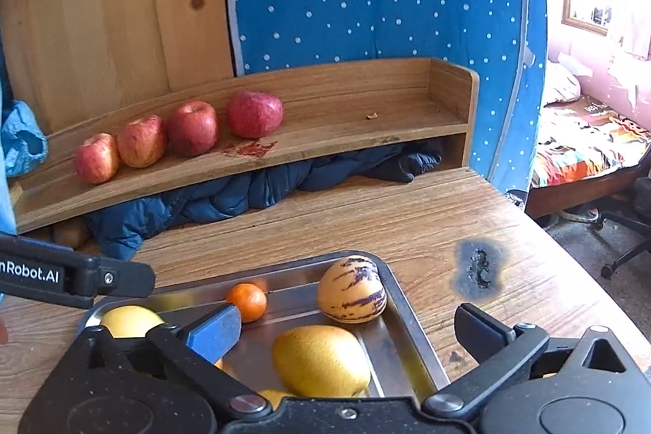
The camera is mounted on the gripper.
If you scatter-plot the objects' pixel coordinates on matplotlib's default y-up axes without inverting them, which of the striped melon or the mango is plotted higher? The mango
Suppose the tangerine at <246, 301> is moved to where the striped melon now sits. Which way does it go in the image, left or right? Right
Which of the mango or the striped melon has the larger y coordinate if y increases upward in the image? The striped melon
With the gripper at the image centre, which of its sides is more likely to bump the yellow citrus, right or left? Left
Is there more horizontal room between the yellow citrus and the left edge of the photo than between it and the right edge? No
